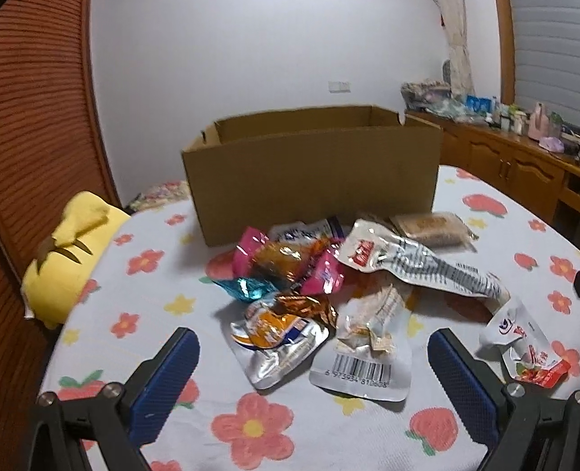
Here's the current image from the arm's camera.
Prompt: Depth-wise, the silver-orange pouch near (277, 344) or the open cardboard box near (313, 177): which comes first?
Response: silver-orange pouch

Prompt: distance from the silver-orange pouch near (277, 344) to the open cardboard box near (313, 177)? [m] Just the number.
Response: 0.180

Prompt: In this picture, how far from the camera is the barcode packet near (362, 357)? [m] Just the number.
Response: 0.169

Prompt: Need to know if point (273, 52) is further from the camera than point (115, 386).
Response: yes

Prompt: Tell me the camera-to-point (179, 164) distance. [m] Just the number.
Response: 2.016

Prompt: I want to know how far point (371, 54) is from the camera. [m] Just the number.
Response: 1.788

